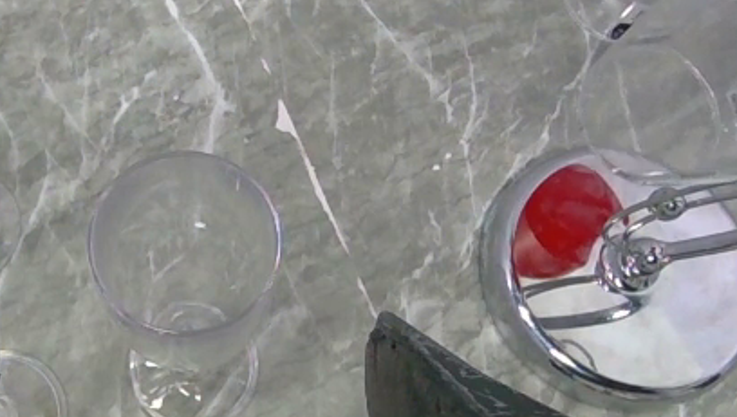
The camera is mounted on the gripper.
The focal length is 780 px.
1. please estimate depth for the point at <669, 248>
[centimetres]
42.5 centimetres
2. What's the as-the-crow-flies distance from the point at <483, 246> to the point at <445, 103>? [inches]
3.6 inches
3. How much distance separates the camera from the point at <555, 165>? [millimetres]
471 millimetres
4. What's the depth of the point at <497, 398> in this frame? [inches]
4.1 inches
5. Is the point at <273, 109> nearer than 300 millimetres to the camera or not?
no
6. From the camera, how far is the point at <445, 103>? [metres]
0.485 metres
